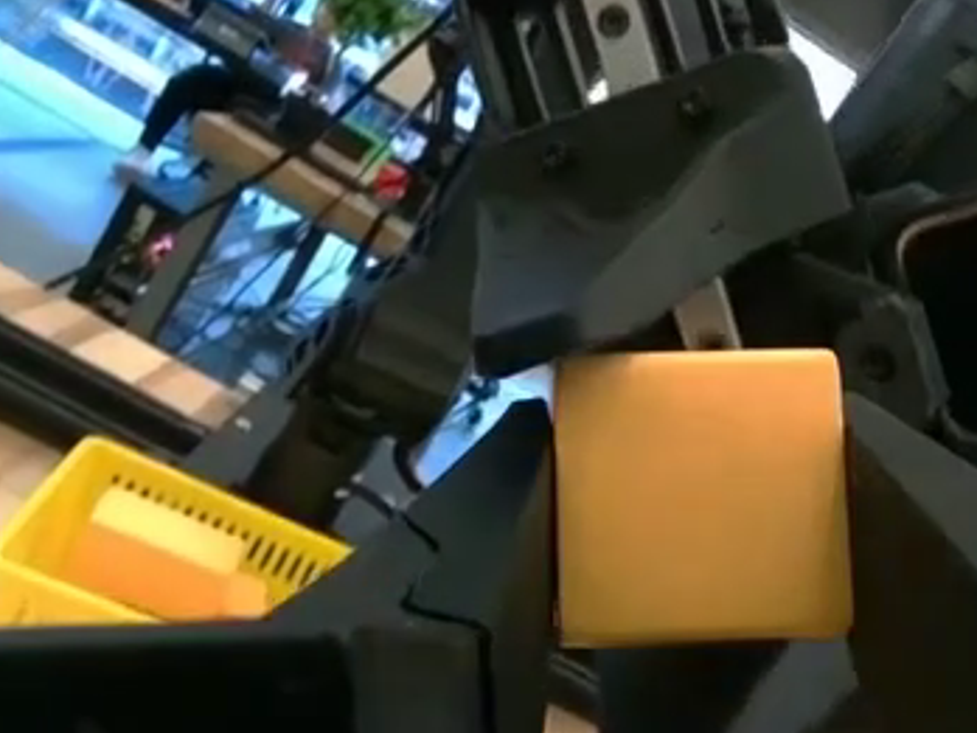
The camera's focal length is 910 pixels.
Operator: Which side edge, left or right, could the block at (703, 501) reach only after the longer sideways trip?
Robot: Left
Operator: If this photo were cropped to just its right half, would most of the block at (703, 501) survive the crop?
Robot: Yes
